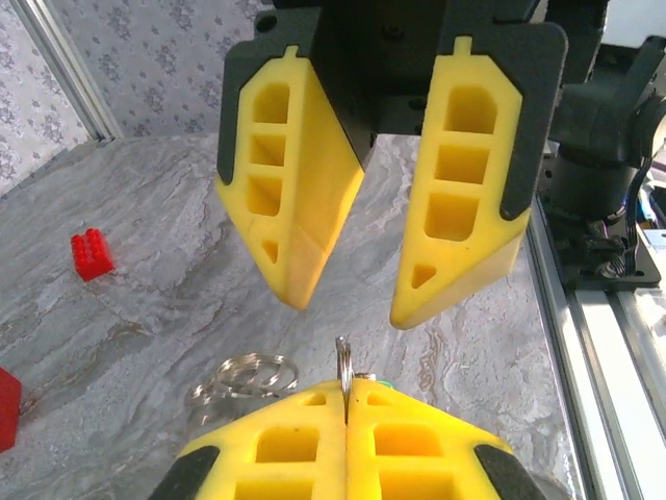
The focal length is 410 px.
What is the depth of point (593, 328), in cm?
29.7
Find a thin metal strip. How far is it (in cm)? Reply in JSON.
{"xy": [54, 44], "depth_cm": 68.7}
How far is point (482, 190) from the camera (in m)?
0.087
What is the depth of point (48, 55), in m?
0.692
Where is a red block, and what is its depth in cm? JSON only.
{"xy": [94, 263], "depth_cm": 42.6}
